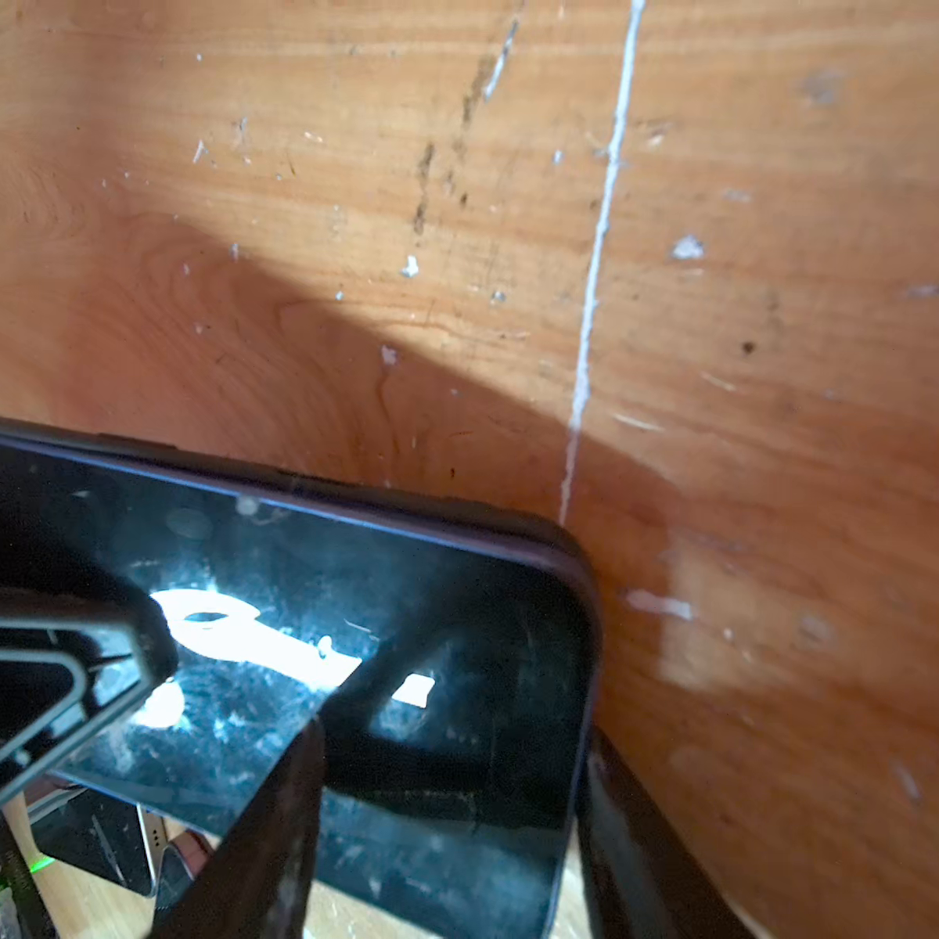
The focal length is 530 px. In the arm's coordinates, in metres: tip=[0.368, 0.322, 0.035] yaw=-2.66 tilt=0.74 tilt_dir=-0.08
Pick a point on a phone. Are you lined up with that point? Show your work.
Phone: at (365, 650)
Spot straight below the gripper: (444, 755)
Error right in the picture ≈ -0.013 m
Error up in the picture ≈ 0.017 m
Picture right, in the arm's axes = (cos(yaw), sin(yaw)) = (cos(-2.66), sin(-2.66)) = (-0.886, -0.463)
Picture up, in the arm's axes = (-sin(yaw), cos(yaw)) = (0.463, -0.886)
Move = error right × picture right + error up × picture up = -0.013 × (-0.886, -0.463) + 0.017 × (0.463, -0.886) = (0.019, -0.009) m
Goal = tip + move = (0.368, 0.322) + (0.019, -0.009) = (0.387, 0.313) m
Length of the move = √(0.019² + (-0.009)²) = 0.021 m
Lined up (within 0.02 m)? 0.021 ≥ 0.02, so no
